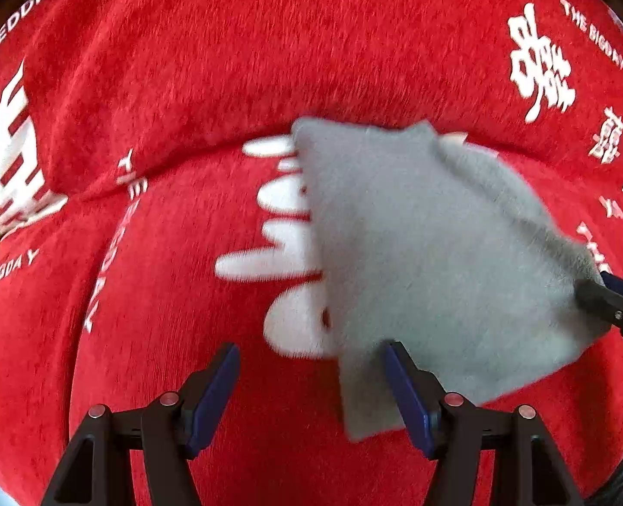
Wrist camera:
Q1. How far is the point at (198, 158) from me, looking through this camera (mm)? No need to be exact. Tell me briefly.
A1. Around 303 millimeters.

Q2. Along the viewing direction, how far away is the point at (200, 437) (mm)? No need to be exact. Answer in a sentence.
A2. That's 59 millimeters.

Q3. quick check: the point at (428, 464) or the point at (462, 250) closer to cam? Answer in a sentence.
A3. The closer one is the point at (428, 464).

Q4. Is the point at (384, 256) more distant from the camera than 70 millimeters?
A4. Yes

Q5. Tell me how far into the scene the point at (118, 229) sits, measured from the camera. Use mm. No need to be exact. Tell me briefly.
A5. Maybe 269 millimeters.

Q6. i need the depth for the point at (326, 58)
Use mm. No need to be exact. Answer in a sentence.
A6. The camera is 202 millimeters from the point at (326, 58).

Q7. Could you work out the distance between the point at (198, 158) and the point at (200, 437) (mm)? No need to be exact. Tell me briefly.
A7. Close to 322 millimeters.

Q8. distance between the point at (118, 229) and the point at (462, 250) (mm)? No need to be exact. Tell me briefly.
A8. Straight line: 360 millimeters.

